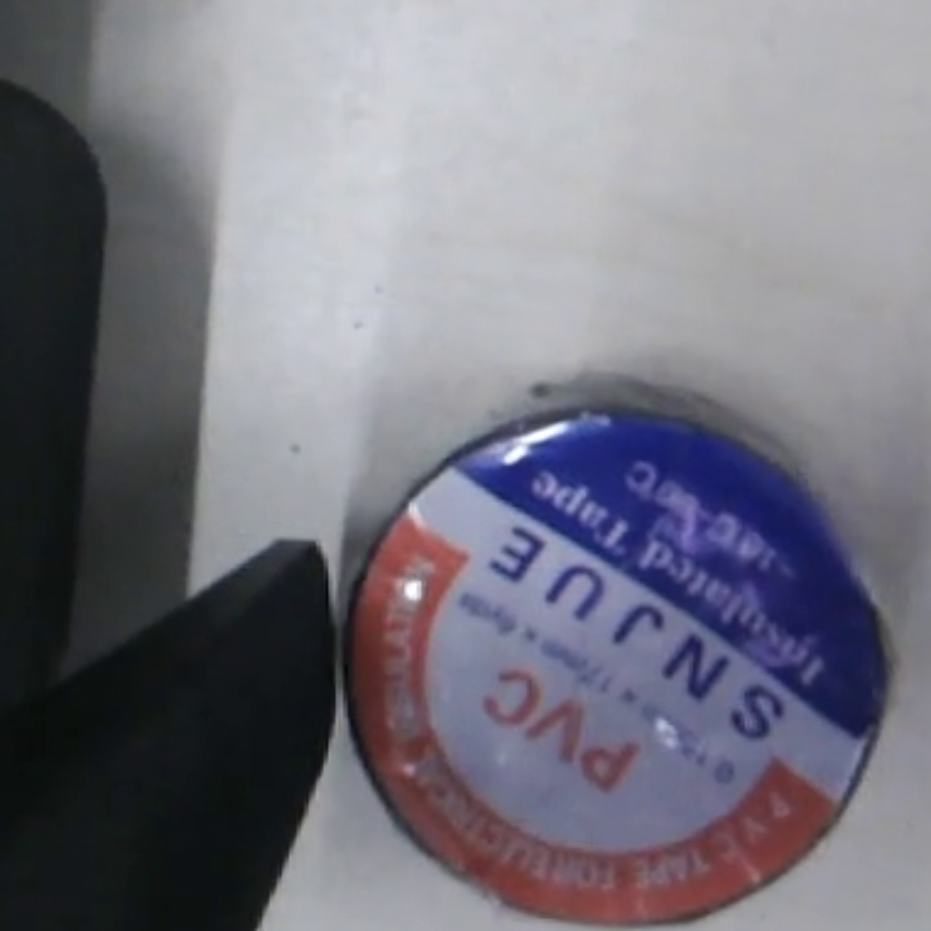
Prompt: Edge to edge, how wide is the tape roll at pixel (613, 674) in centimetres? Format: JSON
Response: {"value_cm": 5.0}

